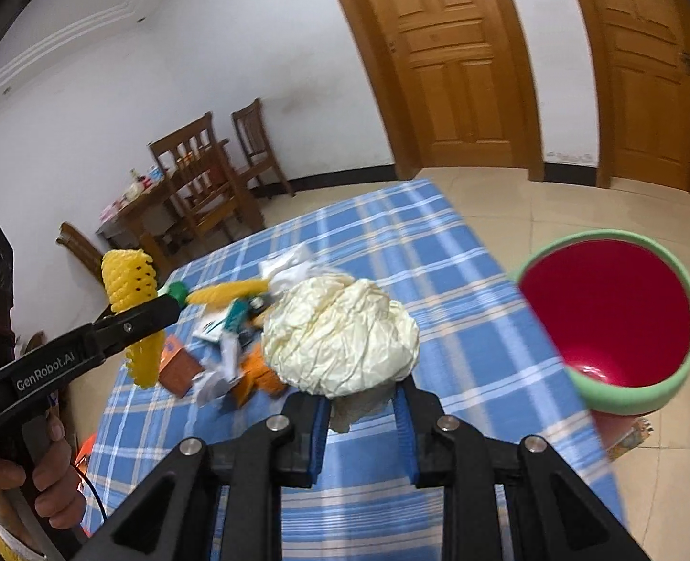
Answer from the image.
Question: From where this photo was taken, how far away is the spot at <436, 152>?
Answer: Approximately 1.85 meters

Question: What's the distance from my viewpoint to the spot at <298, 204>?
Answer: Approximately 2.24 meters

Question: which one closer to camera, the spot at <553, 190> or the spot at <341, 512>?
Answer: The spot at <341, 512>

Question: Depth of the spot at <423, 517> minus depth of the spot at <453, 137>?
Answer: Approximately -1.59 meters

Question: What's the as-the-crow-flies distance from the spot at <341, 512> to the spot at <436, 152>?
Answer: Approximately 2.10 meters

